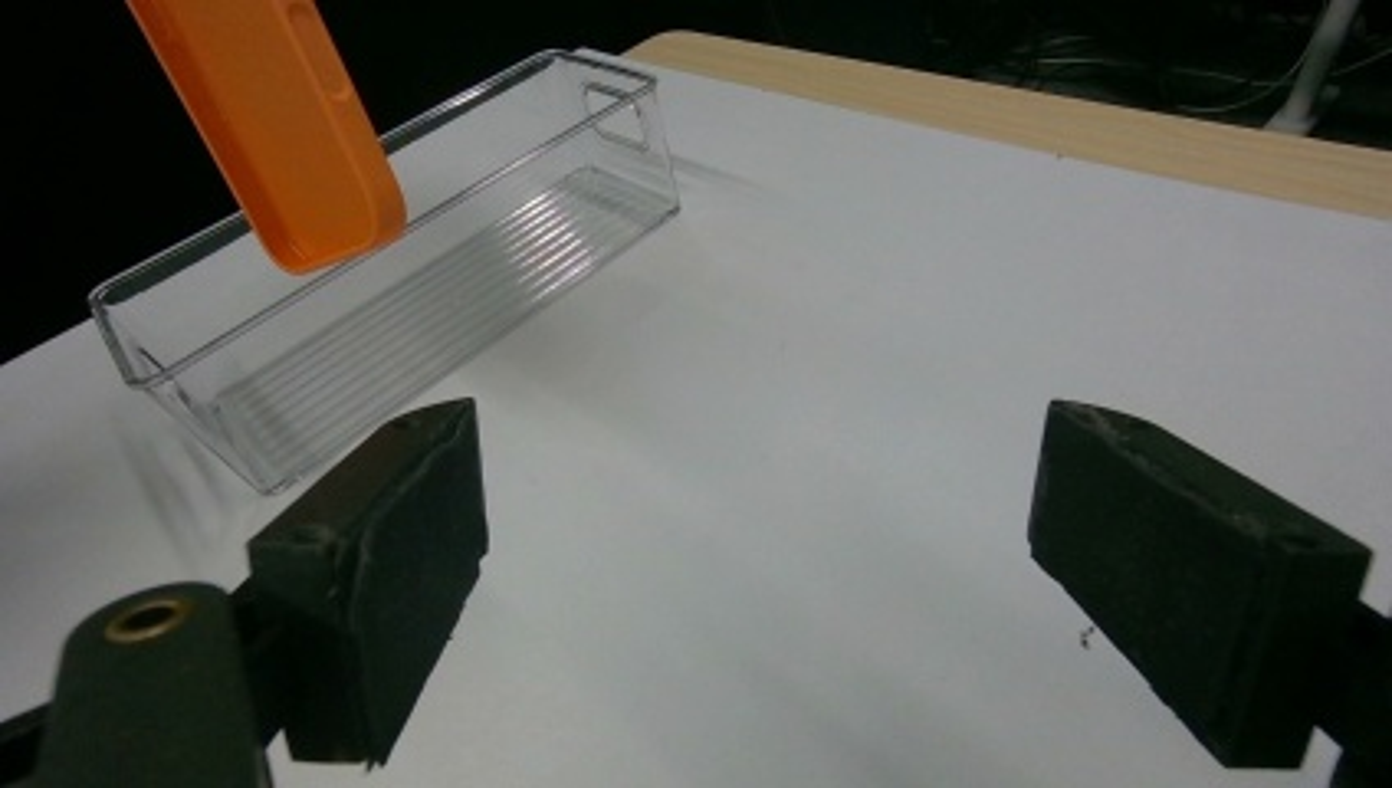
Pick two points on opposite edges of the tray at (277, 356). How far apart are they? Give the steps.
Physical size ≈ 25.4 cm
Opposite edges: (161, 403), (661, 139)
Size in the image = √((661 − 161)² + (403 − 139)²) = 565 px
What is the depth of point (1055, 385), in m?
0.264
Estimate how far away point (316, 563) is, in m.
0.062
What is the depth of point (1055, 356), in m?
0.273
